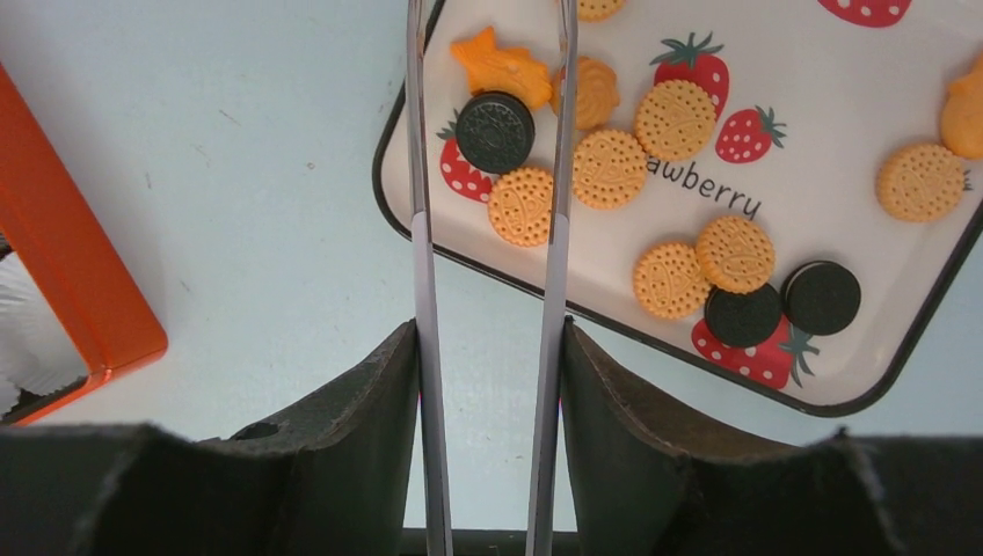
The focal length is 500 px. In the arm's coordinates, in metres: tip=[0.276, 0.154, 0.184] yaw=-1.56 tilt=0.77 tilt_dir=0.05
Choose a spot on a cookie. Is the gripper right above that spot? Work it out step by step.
Cookie: at (521, 207)
Going straight down, the gripper lands at: (499, 274)
Error right in the picture: about 0.012 m
Error up in the picture: about 0.041 m
Picture right, in the arm's axes = (cos(yaw), sin(yaw)) = (cos(-1.56), sin(-1.56)) = (0.011, -1.000)
Picture up, in the arm's axes = (-sin(yaw), cos(yaw)) = (1.000, 0.011)
Move = error right * picture right + error up * picture up = 0.012 * (0.011, -1.000) + 0.041 * (1.000, 0.011) = (0.041, -0.012) m
Goal = tip + move = (0.276, 0.154) + (0.041, -0.012) = (0.317, 0.142) m
Distance to move = sqrt(0.041^2 + (-0.012)^2) = 0.043 m
Lined up (within 0.02 m)? 0.043 >= 0.02, so no
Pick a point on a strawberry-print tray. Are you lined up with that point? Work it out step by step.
Strawberry-print tray: at (812, 139)
Going straight down, the gripper lands at: (499, 274)
Error right in the picture: about 0.193 m
Error up in the picture: about 0.084 m
Picture right, in the arm's axes = (cos(yaw), sin(yaw)) = (cos(-1.56), sin(-1.56)) = (0.011, -1.000)
Picture up, in the arm's axes = (-sin(yaw), cos(yaw)) = (1.000, 0.011)
Move = error right * picture right + error up * picture up = 0.193 * (0.011, -1.000) + 0.084 * (1.000, 0.011) = (0.086, -0.192) m
Goal = tip + move = (0.276, 0.154) + (0.086, -0.192) = (0.362, -0.038) m
Distance to move = sqrt(0.086^2 + (-0.192)^2) = 0.210 m
Lined up (within 0.02 m)? 0.210 >= 0.02, so no
